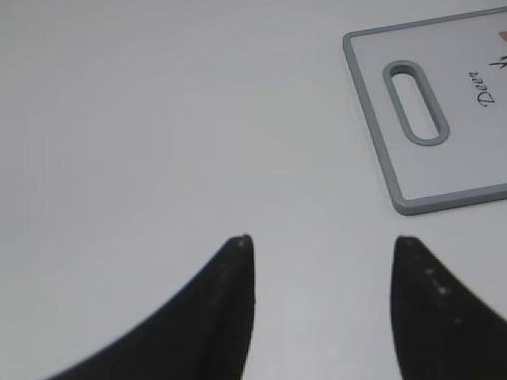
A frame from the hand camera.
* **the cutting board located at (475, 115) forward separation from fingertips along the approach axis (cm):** 32
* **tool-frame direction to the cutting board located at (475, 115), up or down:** down
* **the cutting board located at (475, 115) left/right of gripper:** right
